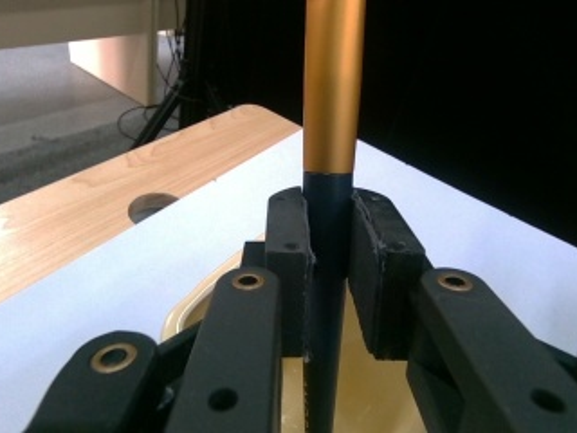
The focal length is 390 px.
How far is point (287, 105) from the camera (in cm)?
128.9
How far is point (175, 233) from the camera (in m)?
0.29
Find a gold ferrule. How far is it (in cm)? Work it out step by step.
Pixel: (341, 85)
Opposite edges: (305, 85), (359, 87)
Size in the image = sqrt((359 - 305)^2 + (87 - 85)^2) = 54 px
Real size: about 1.3 cm
Depth = focal length * real size / size in the image = 390 * 1.3 / 54 = 9.4 cm
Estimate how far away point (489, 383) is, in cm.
5.1
